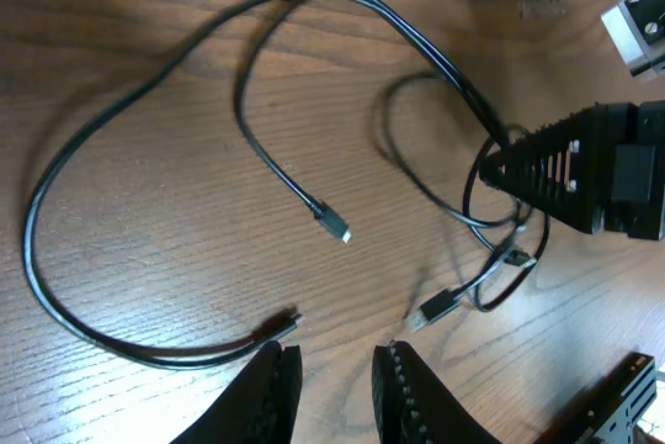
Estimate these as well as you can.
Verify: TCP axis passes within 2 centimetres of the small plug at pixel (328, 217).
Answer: no
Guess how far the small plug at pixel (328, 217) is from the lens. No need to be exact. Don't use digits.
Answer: twenty-five centimetres
